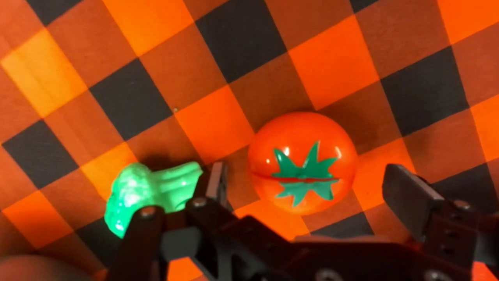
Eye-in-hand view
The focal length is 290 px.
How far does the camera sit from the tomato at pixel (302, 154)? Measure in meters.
0.141 meters
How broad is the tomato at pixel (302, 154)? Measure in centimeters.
5.6 centimeters
